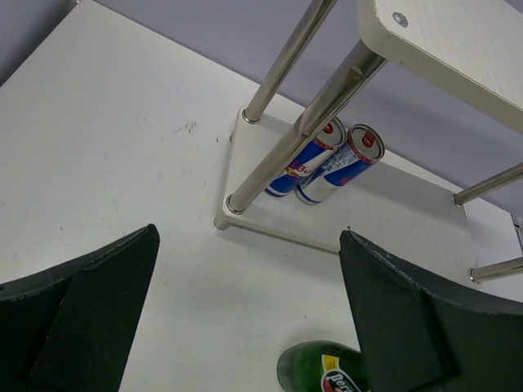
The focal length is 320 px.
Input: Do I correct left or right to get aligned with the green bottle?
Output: right
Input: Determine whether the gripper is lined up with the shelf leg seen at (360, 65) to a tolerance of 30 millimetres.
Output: no
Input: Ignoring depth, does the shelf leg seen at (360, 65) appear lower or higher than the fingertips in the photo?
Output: higher
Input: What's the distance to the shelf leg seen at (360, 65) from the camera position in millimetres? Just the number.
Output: 225
